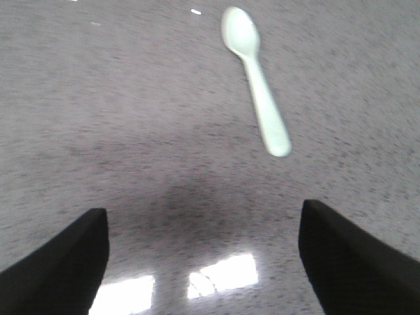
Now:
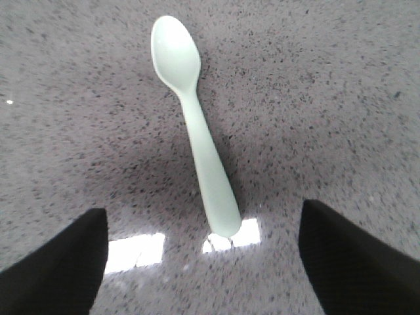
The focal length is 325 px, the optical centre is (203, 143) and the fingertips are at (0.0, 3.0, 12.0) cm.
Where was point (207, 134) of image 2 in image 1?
[266, 83]
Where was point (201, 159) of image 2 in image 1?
[263, 101]
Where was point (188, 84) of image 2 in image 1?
[249, 51]
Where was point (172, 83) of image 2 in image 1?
[238, 50]
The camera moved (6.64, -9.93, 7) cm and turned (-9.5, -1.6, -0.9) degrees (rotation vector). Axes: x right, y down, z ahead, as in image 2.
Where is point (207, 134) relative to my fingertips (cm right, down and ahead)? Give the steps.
Same point in image 1: (266, 83)
Lens distortion: small
Without the rotation = (266, 83) rotated by (9.5, 1.6, 0.9) degrees = (280, 26)
Disparity in y = 26 − 134 = -108 px
Pixels from centre = 26 − 143 = -117 px
Depth = (focal length × move down − pixels from centre × move ahead) / disparity = (325 × (-9.93) − (-117) × 7) / (-108) = (-3227.25 − (-819)) / (-108) = -2408.25 / (-108) = 22.3 cm
Right of the camera = (x − centre x) × depth / focal length = (207 − 203) × 22.3 / 325 = 0.3 cm
Down from the camera = (y − centre y) × depth / focal length = (134 − 143) × 22.3 / 325 = -0.6 cm
From the fingertips = (right, down, depth) − fingertips = (0.3, -0.6, 22.3) − (0.0, 3.0, 12.0) = (0.3, -3.6, 10.3) cm
Between the fingers? no
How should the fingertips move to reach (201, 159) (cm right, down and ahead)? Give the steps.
Same point in image 1: (263, 101)
Lens distortion: small
Without the rotation = (263, 101) rotated by (9.5, 1.6, 0.9) degrees = (276, 45)
Disparity in y = 45 − 159 = -114 px
Pixels from centre = 45 − 143 = -98 px
Depth = (focal length × move down − pixels from centre × move ahead) / disparity = (325 × (-9.93) − (-98) × 7) / (-114) = (-3227.25 − (-686)) / (-114) = -2541.25 / (-114) = 22.3 cm
Right of the camera = (x − centre x) × depth / focal length = (201 − 203) × 22.3 / 325 = -0.1 cm
Down from the camera = (y − centre y) × depth / focal length = (159 − 143) × 22.3 / 325 = 1.1 cm
From the fingertips = (right, down, depth) − fingertips = (-0.1, 1.1, 22.3) − (0.0, 3.0, 12.0) = (-0.1, -1.9, 10.3) cm
Between the fingers? no
